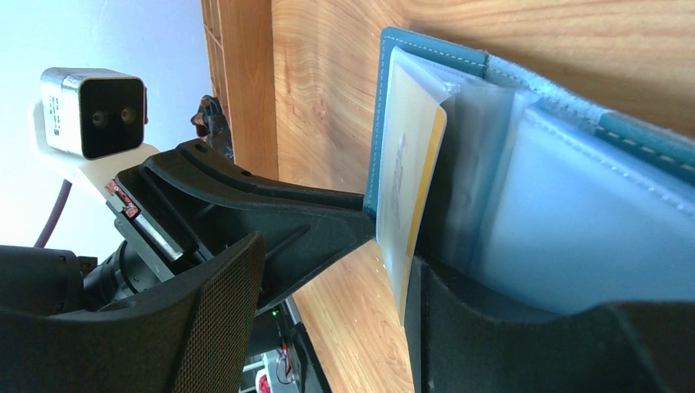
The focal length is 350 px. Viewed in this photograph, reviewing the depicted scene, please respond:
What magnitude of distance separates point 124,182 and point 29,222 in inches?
24.73

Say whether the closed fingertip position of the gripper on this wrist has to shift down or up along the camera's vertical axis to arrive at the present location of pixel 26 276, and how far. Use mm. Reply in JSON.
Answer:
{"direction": "down", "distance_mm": 22}

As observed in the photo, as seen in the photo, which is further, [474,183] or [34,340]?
[474,183]

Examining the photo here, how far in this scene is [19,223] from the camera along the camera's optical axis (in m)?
0.605

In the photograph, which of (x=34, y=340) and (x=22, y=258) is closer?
(x=34, y=340)

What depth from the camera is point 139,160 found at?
0.203 m

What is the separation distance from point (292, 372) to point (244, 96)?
0.380 metres

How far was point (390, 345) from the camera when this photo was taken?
8.15 inches

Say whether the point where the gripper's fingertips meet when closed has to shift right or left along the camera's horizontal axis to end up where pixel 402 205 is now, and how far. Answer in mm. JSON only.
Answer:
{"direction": "right", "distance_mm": 26}

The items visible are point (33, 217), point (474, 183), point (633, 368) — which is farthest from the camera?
point (33, 217)

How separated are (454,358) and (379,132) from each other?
97 millimetres

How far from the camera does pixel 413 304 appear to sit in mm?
110

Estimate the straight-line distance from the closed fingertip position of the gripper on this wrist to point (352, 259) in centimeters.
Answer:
9.7

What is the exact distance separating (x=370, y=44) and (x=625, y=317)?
166 mm

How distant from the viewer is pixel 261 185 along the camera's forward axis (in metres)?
0.197

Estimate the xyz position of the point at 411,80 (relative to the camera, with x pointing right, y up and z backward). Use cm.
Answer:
(2.1, 3.5, -10.8)

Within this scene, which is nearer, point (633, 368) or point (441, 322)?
point (633, 368)

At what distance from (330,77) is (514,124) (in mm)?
161

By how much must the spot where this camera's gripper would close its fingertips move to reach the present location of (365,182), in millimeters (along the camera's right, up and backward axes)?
(18, 26, -55)

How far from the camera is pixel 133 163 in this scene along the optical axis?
19.8 cm

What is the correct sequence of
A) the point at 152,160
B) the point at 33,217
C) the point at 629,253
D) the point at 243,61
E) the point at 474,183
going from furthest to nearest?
the point at 33,217
the point at 243,61
the point at 152,160
the point at 474,183
the point at 629,253

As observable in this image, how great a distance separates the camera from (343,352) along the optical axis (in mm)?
295

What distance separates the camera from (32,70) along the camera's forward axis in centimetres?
52.3

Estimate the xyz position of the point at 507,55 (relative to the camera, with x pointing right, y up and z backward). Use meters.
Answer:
(0.047, 0.040, -0.101)

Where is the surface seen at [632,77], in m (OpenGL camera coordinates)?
(0.061, 0.025, -0.074)

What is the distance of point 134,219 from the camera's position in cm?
17.5

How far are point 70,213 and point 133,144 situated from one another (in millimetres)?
566
